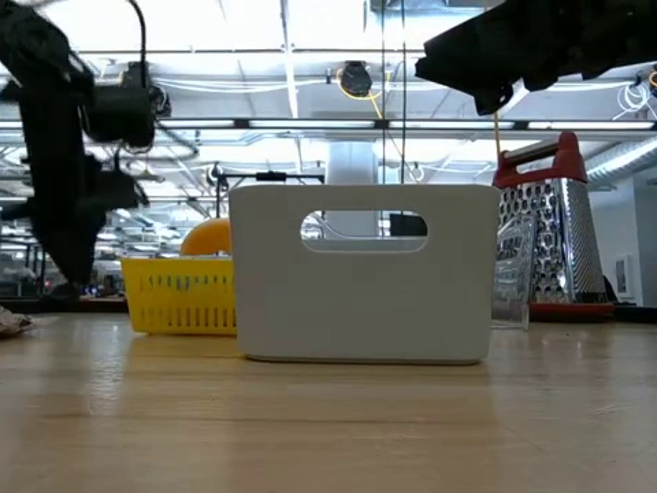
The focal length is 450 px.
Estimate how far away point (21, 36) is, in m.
0.45
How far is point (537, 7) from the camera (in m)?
0.28
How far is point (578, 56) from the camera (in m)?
0.31
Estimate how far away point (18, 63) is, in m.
0.46
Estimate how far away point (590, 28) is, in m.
0.26
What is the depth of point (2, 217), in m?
0.52
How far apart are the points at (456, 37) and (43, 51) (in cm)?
40.5
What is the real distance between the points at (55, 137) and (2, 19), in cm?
12.2
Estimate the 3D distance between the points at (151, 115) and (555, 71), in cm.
40.8
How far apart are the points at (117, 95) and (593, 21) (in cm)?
45.7
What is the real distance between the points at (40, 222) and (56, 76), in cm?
16.0
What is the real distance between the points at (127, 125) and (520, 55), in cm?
40.2
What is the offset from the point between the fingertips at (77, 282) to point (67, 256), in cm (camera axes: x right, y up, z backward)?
0.5, 3.1, 3.0
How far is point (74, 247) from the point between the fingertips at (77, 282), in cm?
4.8
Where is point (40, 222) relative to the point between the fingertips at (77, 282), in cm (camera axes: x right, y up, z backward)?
-3.2, 6.8, 1.8
